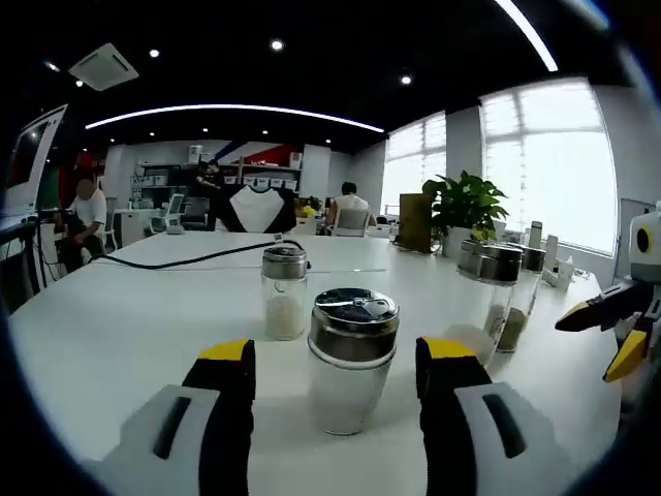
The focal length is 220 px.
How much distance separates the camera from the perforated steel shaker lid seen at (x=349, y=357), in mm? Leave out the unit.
83
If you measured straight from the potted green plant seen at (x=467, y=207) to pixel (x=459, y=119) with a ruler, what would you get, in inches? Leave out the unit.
99.6
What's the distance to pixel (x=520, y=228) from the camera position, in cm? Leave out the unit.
167.8
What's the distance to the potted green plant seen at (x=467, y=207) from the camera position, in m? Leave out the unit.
0.721
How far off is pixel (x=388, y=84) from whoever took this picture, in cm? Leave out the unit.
248.8
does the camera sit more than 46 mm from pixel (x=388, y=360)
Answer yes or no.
Yes
